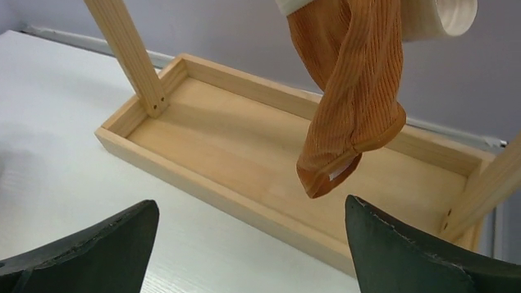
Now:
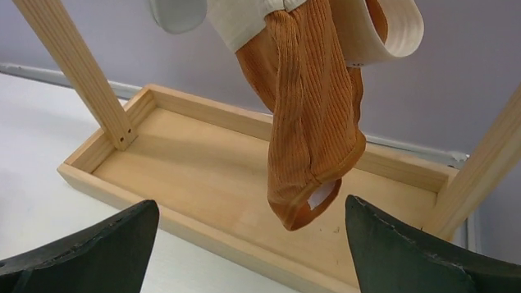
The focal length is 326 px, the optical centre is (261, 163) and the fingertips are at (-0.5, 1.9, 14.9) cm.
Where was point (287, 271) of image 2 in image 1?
[315, 241]
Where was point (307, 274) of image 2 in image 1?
[334, 245]
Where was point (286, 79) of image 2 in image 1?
[352, 44]
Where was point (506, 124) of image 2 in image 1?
out of view
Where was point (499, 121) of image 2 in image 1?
out of view
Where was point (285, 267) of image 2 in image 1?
[313, 238]
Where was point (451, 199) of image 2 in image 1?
[482, 185]
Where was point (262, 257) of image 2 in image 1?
[291, 226]
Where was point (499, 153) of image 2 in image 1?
out of view
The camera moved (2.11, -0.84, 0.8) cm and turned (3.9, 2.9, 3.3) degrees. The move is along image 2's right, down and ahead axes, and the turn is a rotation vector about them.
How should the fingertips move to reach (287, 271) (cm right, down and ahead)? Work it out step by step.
Match in image 1: (315, 241)
Lens distortion: small
Corrected for the turn = (315, 241) rotated by (-3.9, -2.9, -3.3) degrees = (304, 261)
Shift in x = 304 - 287 = 17 px
Pixels from centre = 304 - 261 = 43 px
Depth = (focal length * move right - pixels from centre * move ahead) / shift = (326 * 2.11 - 43 * 0.8) / 17 = (687.86 - 34.4) / 17 = 653.46 / 17 = 38.4 cm
Right of the camera = (x - centre x) * depth / focal length = (287 - 261) * 38.4 / 326 = 3.1 cm
Down from the camera = (y - centre y) * depth / focal length = (271 - 163) * 38.4 / 326 = 12.7 cm
Offset = (right, down, depth) - fingertips = (3.1, 12.7, 38.4) - (-0.5, 1.9, 14.9) = (3.6, 10.8, 23.5) cm
Would closing now pinch that exact spot? no
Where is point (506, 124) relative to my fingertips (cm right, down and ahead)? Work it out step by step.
Match in image 1: out of view, so can't triangulate
Depth: about 24.3 cm
Right of the camera: about 18.6 cm
Down from the camera: about -3.0 cm
Offset = (right, down, depth) - fingertips = (18.6, -3.0, 24.3) - (-0.5, 1.9, 14.9) = (19.1, -4.9, 9.4) cm
Would closing now pinch that exact spot? no
